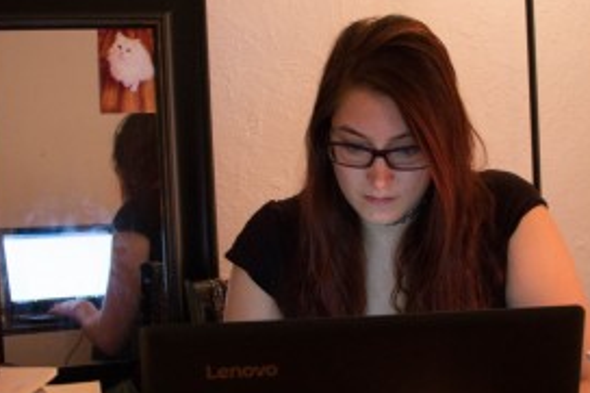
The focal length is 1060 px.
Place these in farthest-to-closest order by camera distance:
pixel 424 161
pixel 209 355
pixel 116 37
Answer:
pixel 116 37, pixel 424 161, pixel 209 355

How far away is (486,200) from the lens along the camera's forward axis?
1.83m

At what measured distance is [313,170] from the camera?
1803mm

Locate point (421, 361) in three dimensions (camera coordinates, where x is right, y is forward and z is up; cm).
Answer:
(12, 102, -16)

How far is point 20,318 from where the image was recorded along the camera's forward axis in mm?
2339

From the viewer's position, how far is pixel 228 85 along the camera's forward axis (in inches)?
94.6

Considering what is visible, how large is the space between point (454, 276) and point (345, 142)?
0.29 m

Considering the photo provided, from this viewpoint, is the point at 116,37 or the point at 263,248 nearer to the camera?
the point at 263,248

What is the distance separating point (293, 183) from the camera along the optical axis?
2457mm

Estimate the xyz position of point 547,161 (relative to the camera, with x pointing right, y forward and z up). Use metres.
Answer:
(0.62, 2.58, 0.09)

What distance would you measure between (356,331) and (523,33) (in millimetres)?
1670

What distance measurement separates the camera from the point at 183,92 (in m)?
2.37

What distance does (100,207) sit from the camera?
7.68 ft

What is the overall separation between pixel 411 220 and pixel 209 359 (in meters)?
0.85

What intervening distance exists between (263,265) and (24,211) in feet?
2.30

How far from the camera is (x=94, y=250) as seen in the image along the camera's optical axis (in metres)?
2.35

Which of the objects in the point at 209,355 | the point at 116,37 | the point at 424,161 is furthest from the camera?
the point at 116,37

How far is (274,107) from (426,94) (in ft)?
2.61

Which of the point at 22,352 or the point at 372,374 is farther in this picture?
the point at 22,352

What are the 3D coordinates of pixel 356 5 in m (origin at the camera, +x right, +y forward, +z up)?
(0.14, 2.44, 0.44)

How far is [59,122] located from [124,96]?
0.15m

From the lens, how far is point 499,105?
8.30 ft
